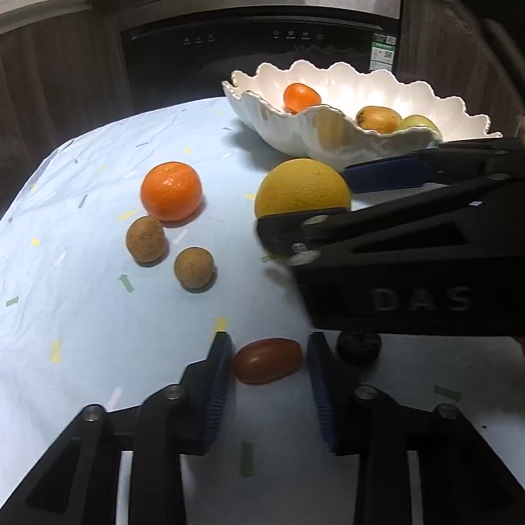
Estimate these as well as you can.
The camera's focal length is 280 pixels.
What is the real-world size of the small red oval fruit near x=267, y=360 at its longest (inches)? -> 1.2 inches.
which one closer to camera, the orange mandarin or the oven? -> The orange mandarin.
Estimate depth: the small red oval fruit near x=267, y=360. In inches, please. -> 4.3 inches.
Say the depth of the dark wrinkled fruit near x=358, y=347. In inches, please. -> 4.5 inches.
